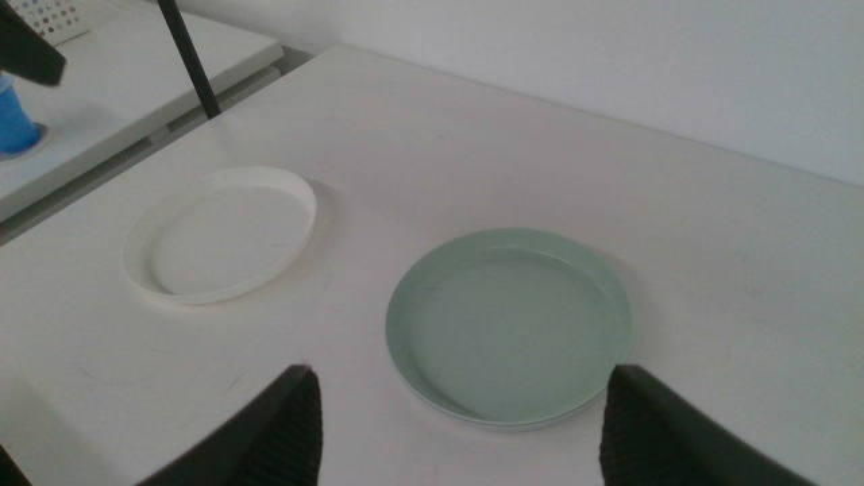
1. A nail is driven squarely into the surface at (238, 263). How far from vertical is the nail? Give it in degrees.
1
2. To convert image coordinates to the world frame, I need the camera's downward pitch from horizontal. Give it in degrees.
44
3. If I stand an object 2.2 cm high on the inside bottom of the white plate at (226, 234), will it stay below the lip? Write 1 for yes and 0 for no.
0
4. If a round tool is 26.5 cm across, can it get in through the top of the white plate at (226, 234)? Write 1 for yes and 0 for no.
0
